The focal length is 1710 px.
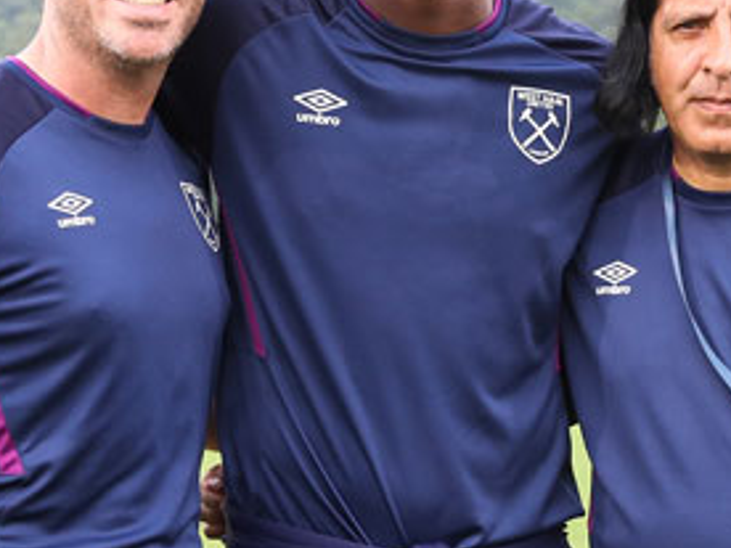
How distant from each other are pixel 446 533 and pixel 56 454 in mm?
818

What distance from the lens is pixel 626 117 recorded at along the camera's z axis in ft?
11.9

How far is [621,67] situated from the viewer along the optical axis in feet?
12.0

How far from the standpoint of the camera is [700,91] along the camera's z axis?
3379 millimetres

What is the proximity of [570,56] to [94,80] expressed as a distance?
1.11 meters

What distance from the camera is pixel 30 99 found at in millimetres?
3322

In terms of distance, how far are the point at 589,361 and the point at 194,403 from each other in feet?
2.72

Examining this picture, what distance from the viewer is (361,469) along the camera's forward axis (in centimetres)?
345

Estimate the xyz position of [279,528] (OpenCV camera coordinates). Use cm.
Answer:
(-18, 52, 350)

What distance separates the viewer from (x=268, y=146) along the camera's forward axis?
11.9 ft

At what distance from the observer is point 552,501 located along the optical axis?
141 inches

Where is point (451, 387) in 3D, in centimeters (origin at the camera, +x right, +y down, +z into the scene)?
(18, 23, 349)

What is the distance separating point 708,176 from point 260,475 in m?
1.11

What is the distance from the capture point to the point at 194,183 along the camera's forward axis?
3.54 meters

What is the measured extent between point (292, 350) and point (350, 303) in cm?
16

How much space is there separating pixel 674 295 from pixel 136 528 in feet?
3.76

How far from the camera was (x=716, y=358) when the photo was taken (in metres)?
3.31

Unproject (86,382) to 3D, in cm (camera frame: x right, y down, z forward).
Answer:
(-52, 20, 317)
